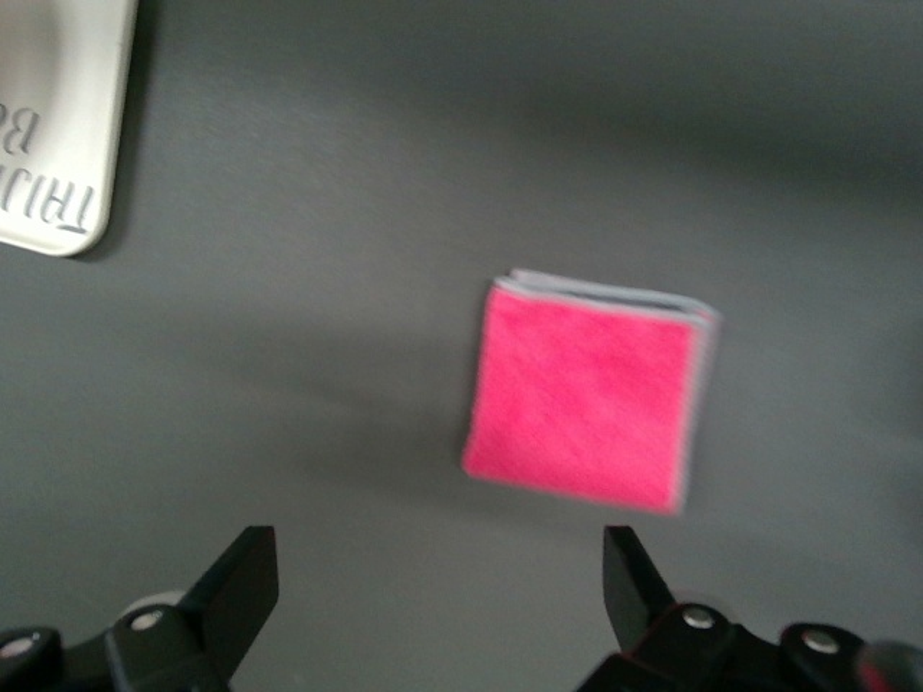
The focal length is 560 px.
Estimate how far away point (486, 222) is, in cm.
32.3
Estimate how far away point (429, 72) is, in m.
0.318
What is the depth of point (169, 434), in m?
0.368
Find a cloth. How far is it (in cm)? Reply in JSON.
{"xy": [589, 397], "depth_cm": 31.1}
